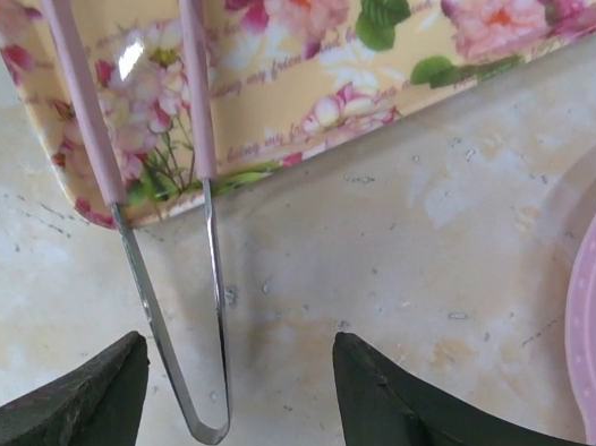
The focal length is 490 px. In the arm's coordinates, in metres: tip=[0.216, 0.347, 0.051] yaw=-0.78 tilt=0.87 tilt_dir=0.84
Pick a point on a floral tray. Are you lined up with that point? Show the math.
Floral tray: pixel (328, 67)
Where the gripper would land, going straight down: (250, 329)
Gap right in the image ≈ 0.028 m
Gap up in the image ≈ 0.094 m
Image right, in the arm's axes = (cos(yaw), sin(yaw)) = (cos(-0.78), sin(-0.78)) = (0.711, -0.703)
Image up, in the arm's axes = (-sin(yaw), cos(yaw)) = (0.703, 0.711)
Move = gap right × image right + gap up × image up = 0.028 × (0.711, -0.703) + 0.094 × (0.703, 0.711) = (0.086, 0.047) m
Goal = tip + move = (0.216, 0.347) + (0.086, 0.047) = (0.302, 0.394) m
Distance to move = √(0.086² + 0.047²) = 0.098 m
Lined up (within 0.02 m)? 0.098 ≥ 0.02, so no
